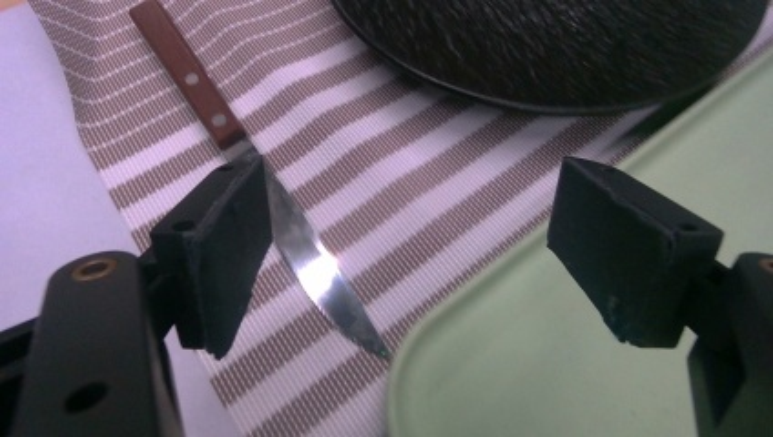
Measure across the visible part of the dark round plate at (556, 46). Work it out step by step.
Actual span: about 14.2 cm
Edge pixels: (389, 57), (735, 57)
Span in the image = 735 - 389 = 346 px
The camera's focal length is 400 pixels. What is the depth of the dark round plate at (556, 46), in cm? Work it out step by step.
Distance from the camera = focal length * actual span / span in the image = 400 * 14.2 / 346 = 16.4 cm
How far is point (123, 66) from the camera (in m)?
0.188
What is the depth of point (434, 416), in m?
0.128
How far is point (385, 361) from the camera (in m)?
0.137
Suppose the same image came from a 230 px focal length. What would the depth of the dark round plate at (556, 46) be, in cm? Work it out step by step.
Distance from the camera = focal length * actual span / span in the image = 230 * 14.2 / 346 = 9.4 cm
